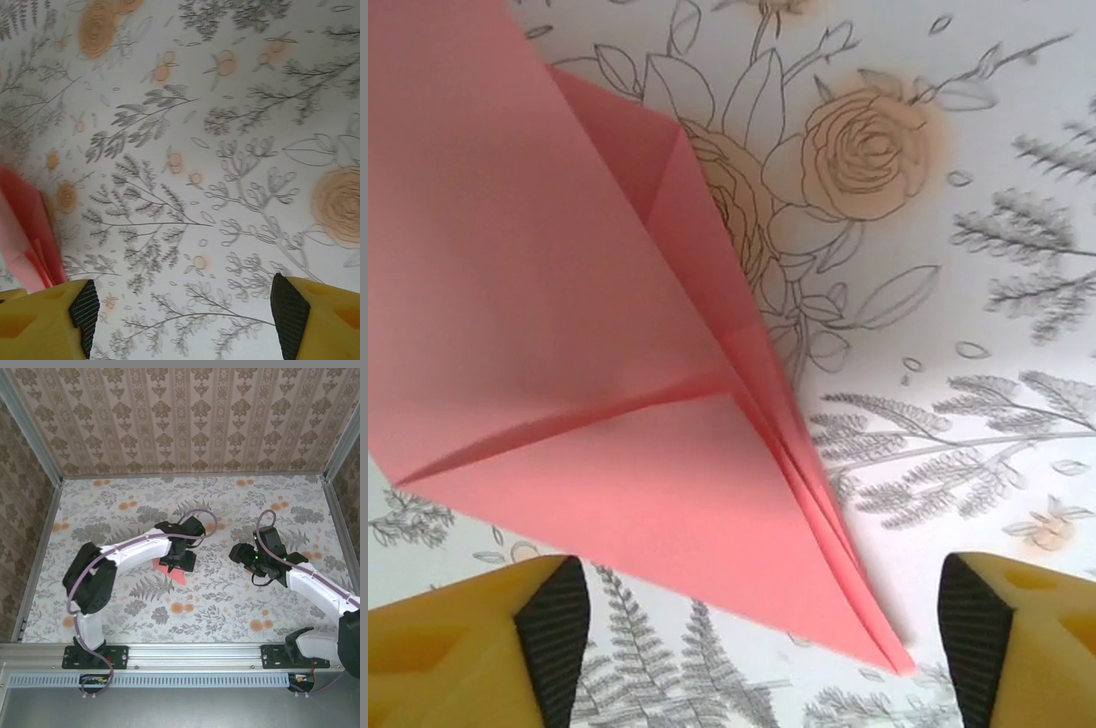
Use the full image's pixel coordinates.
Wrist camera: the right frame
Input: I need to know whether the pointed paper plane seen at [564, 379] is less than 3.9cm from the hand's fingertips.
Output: no
